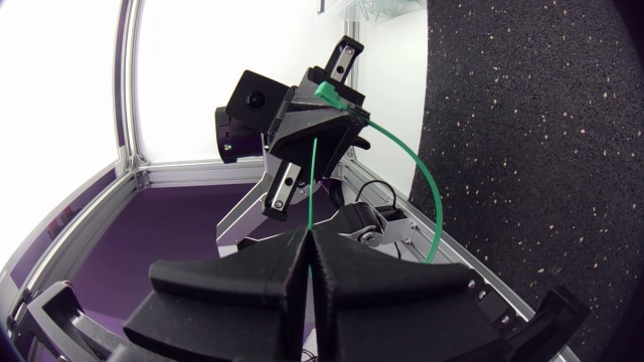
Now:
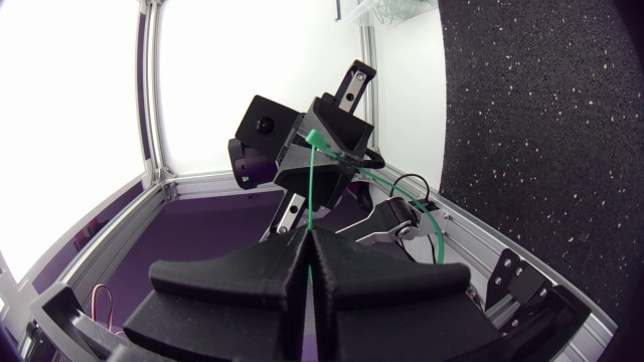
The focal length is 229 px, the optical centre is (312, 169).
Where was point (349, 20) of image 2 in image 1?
[333, 12]
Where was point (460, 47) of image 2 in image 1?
[444, 52]
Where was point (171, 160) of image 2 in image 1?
[145, 147]
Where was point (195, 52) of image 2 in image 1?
[174, 39]
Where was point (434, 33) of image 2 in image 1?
[419, 35]
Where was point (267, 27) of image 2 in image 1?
[248, 16]
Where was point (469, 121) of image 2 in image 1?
[446, 131]
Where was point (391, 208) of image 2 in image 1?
[357, 212]
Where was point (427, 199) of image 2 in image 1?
[394, 206]
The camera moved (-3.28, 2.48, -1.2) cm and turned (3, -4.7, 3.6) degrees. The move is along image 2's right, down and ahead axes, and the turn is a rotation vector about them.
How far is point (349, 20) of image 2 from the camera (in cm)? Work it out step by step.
Same point in image 1: (333, 12)
Lens distortion: too large to triangulate
Depth by eye ≈ 46.3 cm
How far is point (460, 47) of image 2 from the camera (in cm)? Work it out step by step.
Same point in image 1: (444, 52)
Lens distortion: too large to triangulate
Depth by eye ≈ 32.4 cm
